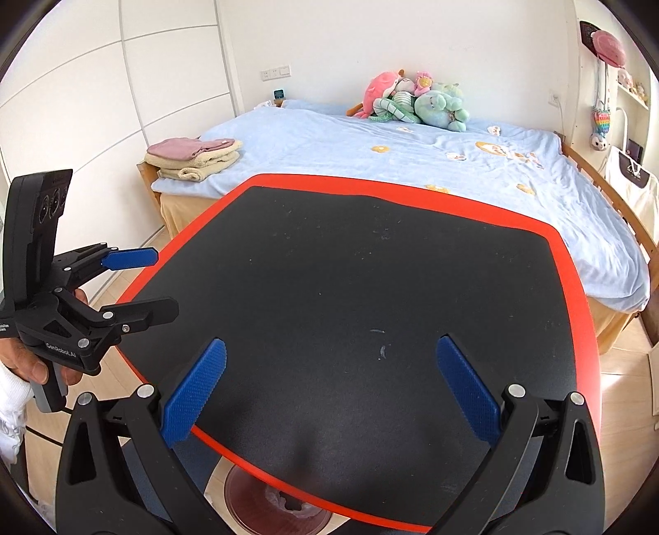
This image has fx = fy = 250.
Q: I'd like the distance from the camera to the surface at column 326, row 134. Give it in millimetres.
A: About 1027 mm from the camera.
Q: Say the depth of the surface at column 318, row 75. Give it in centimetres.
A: The depth is 131.9 cm.
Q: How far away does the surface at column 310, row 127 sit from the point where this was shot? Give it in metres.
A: It's about 1.086 m away.
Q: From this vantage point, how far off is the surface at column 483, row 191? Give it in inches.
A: Approximately 22.7 in.
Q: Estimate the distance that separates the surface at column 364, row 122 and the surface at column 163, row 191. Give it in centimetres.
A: About 101.1 cm apart.
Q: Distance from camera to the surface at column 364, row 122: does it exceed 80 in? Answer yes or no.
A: No.
